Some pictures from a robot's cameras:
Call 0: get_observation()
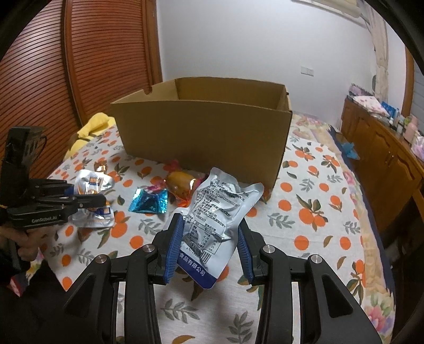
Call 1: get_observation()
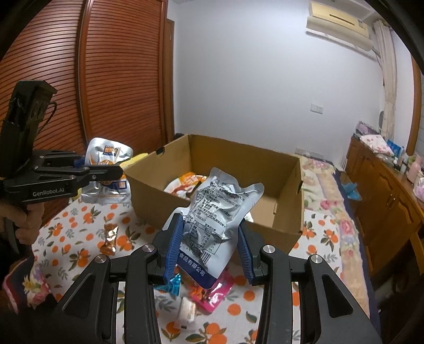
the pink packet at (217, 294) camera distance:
19.5 cm.
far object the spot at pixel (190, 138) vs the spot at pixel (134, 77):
The spot at pixel (134, 77).
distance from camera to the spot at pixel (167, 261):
7.0 cm.
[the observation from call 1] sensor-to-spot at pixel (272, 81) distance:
157.9 cm.
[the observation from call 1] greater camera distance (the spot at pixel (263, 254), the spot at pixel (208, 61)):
The spot at pixel (208, 61).
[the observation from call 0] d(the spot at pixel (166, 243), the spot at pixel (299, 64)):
214.0 cm.
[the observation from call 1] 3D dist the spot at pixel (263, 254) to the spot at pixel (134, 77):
117.1 cm.
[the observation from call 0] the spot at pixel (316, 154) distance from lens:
29.8 cm.
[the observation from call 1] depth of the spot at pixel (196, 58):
174.2 cm.
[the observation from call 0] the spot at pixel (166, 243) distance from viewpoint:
8.1 cm.
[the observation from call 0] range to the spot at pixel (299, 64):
135.0 cm.
